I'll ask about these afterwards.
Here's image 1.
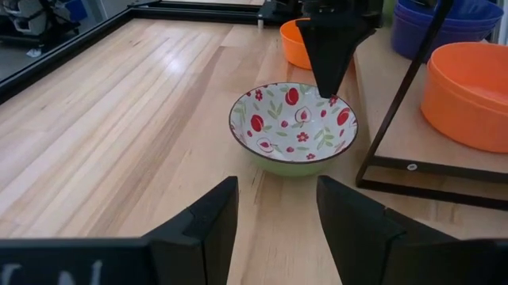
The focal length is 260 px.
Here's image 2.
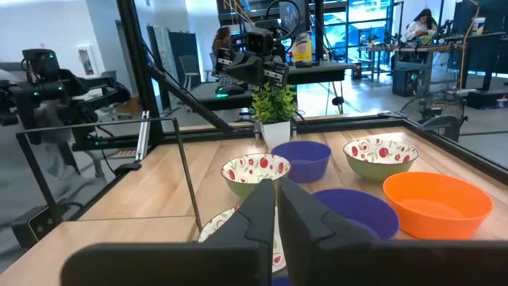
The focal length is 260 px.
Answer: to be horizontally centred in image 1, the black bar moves left.
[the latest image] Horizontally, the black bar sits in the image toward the left.
